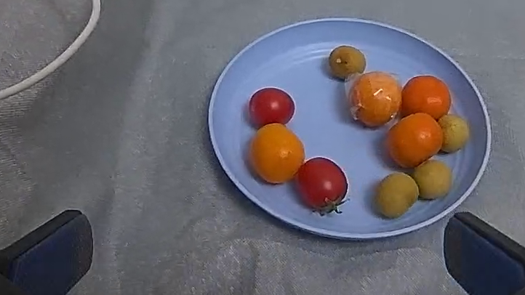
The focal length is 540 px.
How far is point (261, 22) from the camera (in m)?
0.470
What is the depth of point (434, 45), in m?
0.453
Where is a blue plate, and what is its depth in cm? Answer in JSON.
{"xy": [289, 61], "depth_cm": 42.1}
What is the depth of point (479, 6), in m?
0.487
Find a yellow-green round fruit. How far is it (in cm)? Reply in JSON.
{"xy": [454, 129], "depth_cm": 35.4}
